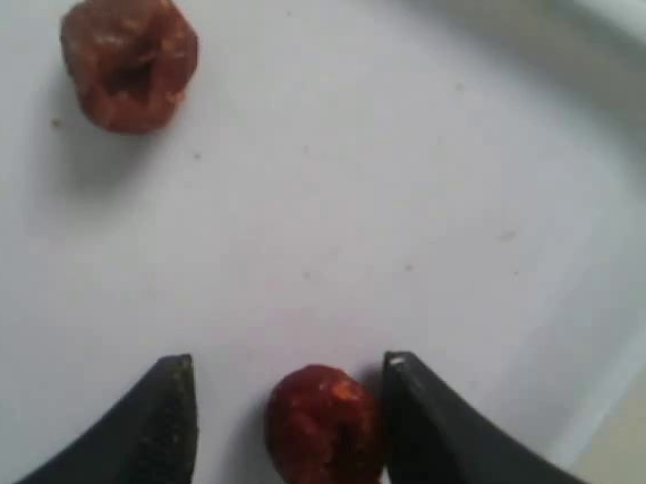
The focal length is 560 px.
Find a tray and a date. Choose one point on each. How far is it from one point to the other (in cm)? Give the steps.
Tray: at (374, 170), depth ≈ 11.7 cm
Date: at (325, 440), depth ≈ 10.7 cm
Offset in the image plane ≈ 5.4 cm
Depth offset = 11.7 - 10.7 = 1.0 cm
Straight-line distance = √(offset in the image plane² + depth offset²) = √(5.4² + 1.0²) = 5.5 cm
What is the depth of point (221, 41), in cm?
11.1
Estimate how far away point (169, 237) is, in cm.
11.9
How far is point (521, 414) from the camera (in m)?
0.13
